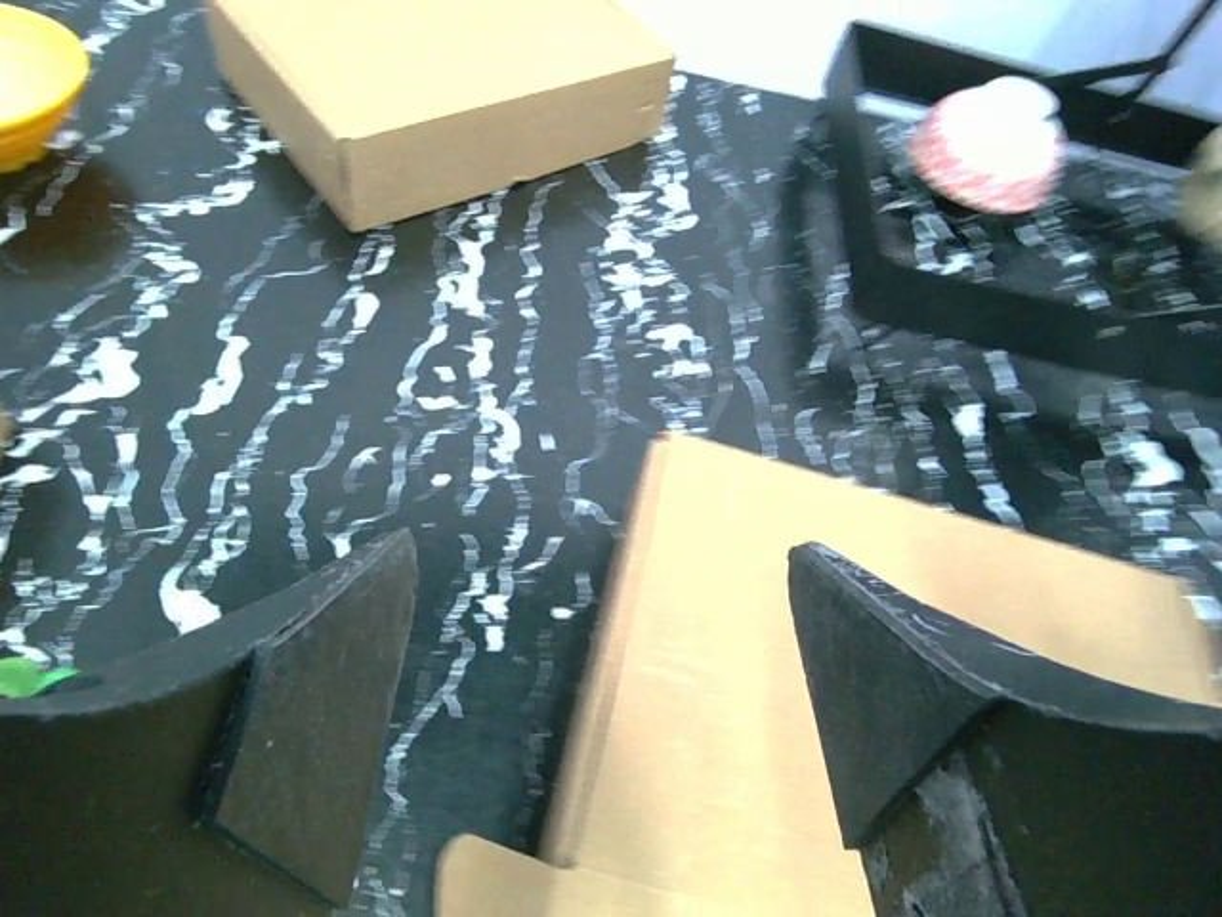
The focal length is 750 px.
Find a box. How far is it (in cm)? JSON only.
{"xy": [1165, 348], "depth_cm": 45.8}
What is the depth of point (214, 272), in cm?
41.5
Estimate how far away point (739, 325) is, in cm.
47.0
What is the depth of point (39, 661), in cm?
29.0
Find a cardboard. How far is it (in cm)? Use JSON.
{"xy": [417, 106], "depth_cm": 43.1}
